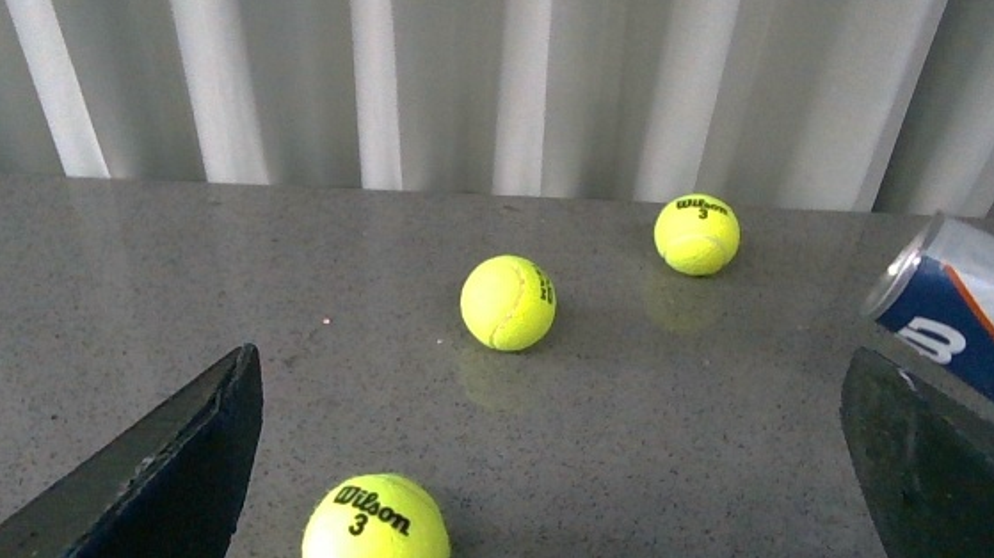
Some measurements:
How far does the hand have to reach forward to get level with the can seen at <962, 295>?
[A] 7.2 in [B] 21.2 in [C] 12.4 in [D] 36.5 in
A
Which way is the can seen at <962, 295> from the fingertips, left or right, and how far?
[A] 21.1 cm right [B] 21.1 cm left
A
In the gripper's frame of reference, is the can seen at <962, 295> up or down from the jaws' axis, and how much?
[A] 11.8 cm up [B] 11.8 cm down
B
